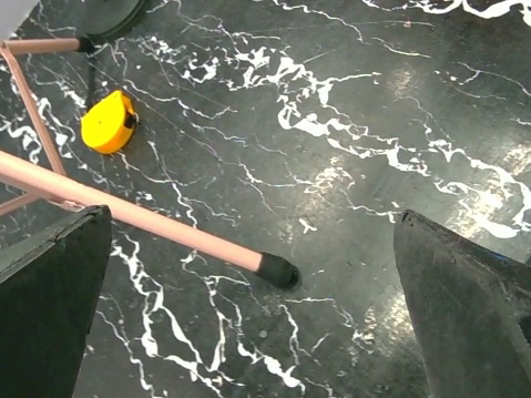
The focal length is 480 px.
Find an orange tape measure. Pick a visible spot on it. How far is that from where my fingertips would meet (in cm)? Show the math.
Where the fingertips would meet: pixel (249, 220), depth ≈ 14.9 cm
Orange tape measure: pixel (108, 122), depth ≈ 48.5 cm
Ahead = object depth - fingertip depth = 48.5 - 14.9 = 33.6 cm
Right of the fingertips ≈ -14.9 cm
Down from the fingertips ≈ -5.9 cm
Straight-line distance = sqrt(ahead^2 + right^2 + down^2) = sqrt(33.6^2 + (-14.9)^2 + (-5.9)^2) = 37.2 cm
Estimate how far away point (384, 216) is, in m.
0.34
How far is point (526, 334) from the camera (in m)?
0.08
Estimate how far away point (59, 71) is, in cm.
60.1
